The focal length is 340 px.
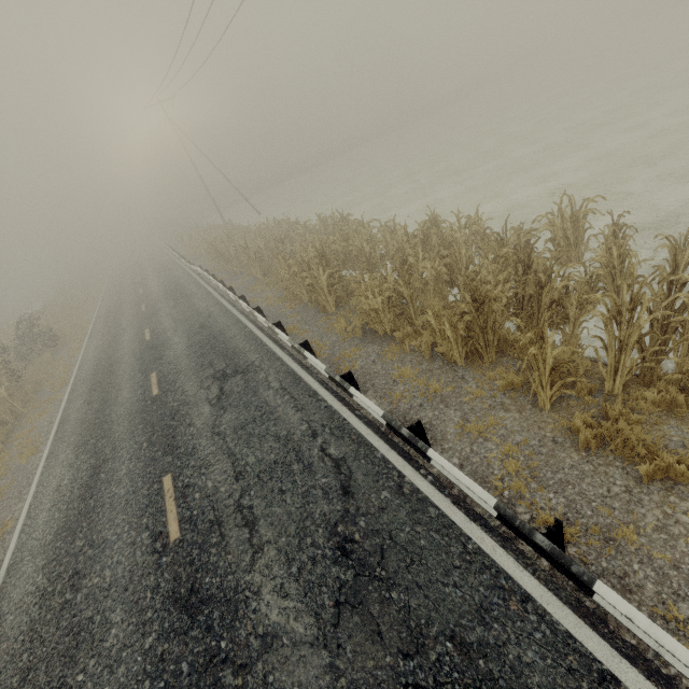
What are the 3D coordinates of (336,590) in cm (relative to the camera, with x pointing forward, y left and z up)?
(429, 10, -307)

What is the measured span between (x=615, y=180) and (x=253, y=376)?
1425cm

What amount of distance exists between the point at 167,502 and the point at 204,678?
10.7ft

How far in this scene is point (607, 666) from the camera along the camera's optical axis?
120 inches

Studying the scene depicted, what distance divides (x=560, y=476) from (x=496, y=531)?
118 centimetres

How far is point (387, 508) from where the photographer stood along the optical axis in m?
4.95

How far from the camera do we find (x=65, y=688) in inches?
181

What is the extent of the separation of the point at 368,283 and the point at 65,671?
815 centimetres

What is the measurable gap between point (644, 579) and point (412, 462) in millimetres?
2847

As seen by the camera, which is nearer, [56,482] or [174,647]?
[174,647]

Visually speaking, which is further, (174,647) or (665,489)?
(174,647)

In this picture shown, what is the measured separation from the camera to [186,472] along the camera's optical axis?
713 cm

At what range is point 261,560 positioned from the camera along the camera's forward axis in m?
4.96

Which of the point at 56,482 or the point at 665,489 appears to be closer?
the point at 665,489

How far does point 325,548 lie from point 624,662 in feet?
10.6

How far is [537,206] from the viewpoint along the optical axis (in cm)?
1305

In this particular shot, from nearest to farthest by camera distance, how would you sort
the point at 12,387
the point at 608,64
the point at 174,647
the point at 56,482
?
the point at 174,647 → the point at 56,482 → the point at 12,387 → the point at 608,64

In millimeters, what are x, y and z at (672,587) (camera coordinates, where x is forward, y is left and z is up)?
(3408, -3243, -2402)

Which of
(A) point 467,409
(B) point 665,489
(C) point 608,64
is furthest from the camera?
(C) point 608,64

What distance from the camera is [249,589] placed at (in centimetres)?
469
